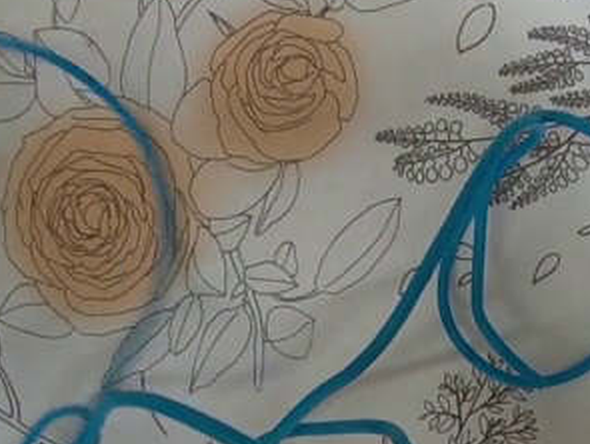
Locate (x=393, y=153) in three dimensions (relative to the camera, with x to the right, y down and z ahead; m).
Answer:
(0.016, -0.011, 0.129)

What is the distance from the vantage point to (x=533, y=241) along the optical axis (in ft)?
0.40

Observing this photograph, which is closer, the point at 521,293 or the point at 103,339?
the point at 521,293

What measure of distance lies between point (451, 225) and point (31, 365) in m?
0.08

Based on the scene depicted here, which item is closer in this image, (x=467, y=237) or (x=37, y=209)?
(x=467, y=237)

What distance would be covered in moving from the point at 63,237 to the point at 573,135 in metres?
0.09

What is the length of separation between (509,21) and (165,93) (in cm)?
6.1

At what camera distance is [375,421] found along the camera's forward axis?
0.427 ft

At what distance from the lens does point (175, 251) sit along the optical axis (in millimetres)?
143

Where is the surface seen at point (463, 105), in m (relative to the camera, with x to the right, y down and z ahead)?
(0.027, -0.019, 0.126)

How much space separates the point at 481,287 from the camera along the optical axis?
0.12 meters

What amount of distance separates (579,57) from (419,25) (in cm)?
2.7

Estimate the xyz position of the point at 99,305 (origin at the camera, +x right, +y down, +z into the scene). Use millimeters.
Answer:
(-35, 15, 148)

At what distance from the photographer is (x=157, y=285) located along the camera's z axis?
14.4 cm

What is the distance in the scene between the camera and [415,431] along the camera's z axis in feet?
0.42

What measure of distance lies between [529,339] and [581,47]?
0.155ft

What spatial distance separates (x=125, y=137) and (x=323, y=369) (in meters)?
0.05

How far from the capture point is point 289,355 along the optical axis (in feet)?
0.44

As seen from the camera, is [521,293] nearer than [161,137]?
Yes

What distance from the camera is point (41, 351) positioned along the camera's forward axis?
15.1 cm

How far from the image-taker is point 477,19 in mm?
125
